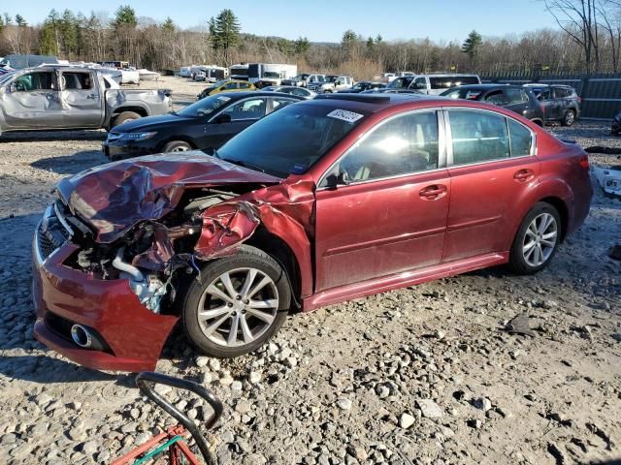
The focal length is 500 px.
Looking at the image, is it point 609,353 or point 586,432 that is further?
point 609,353

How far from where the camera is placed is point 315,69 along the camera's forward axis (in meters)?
78.2

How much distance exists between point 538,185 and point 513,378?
1.99 m

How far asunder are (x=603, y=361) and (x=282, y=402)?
2.24 metres

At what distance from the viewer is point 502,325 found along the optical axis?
12.7 feet

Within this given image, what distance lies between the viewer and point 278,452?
253 cm

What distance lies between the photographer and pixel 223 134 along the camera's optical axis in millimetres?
8766

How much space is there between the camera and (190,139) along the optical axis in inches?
338

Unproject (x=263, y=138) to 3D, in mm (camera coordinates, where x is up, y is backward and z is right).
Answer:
(820, -4340, -408)

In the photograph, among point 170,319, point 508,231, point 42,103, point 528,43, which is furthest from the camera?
point 528,43

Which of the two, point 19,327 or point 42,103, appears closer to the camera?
point 19,327

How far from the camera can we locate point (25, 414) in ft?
8.94

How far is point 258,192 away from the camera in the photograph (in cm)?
328

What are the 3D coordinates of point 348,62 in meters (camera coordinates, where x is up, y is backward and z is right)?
(23.77, -69.94, 5.35)

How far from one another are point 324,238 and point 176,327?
44.6 inches

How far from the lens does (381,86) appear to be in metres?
27.6

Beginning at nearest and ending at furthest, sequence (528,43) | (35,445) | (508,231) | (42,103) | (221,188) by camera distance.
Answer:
(35,445) < (221,188) < (508,231) < (42,103) < (528,43)

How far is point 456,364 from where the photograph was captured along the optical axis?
11.0 feet

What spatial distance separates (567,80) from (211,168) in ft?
84.7

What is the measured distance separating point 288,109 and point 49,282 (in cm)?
253

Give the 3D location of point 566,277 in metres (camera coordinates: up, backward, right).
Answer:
(-0.44, -4.83, 2.47)

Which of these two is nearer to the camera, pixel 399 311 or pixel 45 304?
pixel 45 304

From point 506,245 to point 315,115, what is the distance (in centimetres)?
205
